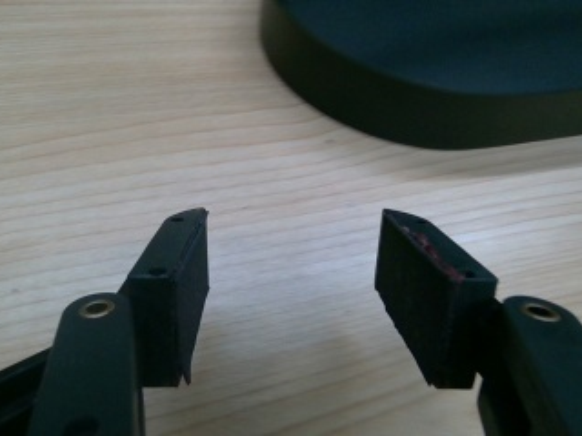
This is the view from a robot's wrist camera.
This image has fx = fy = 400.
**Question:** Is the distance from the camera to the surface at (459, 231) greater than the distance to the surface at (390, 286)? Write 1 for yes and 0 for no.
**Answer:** 1

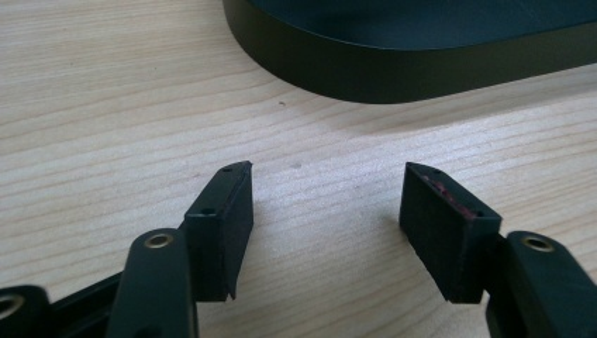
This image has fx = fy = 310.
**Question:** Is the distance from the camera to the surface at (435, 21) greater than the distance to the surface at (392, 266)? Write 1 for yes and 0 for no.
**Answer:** 1

